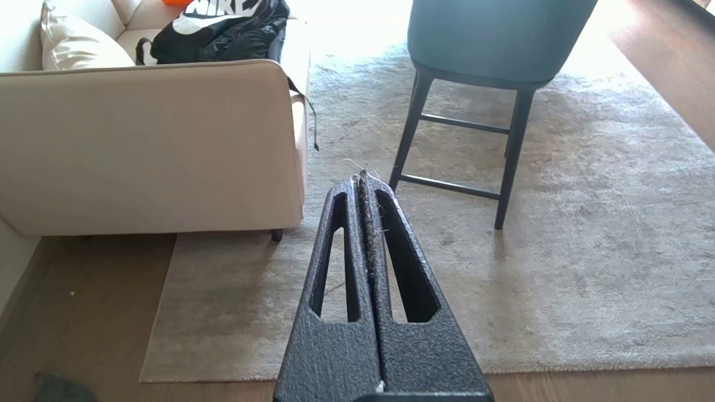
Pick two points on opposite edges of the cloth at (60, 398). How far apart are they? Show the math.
True size ≈ 17.4 cm
Endpoints: (33, 396), (98, 401)
Size in the image = sqrt((98 - 33)^2 + (401 - 396)^2) = 65 px
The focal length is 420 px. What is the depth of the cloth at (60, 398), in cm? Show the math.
Distance = focal length * true size / size in the image = 420 * 17.4 / 65 = 112.4 cm
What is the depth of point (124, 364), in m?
1.120
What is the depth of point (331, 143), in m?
1.653
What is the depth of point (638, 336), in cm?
112.1
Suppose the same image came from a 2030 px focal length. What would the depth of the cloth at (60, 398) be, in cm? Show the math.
Distance = focal length * true size / size in the image = 2030 * 17.4 / 65 = 543.4 cm
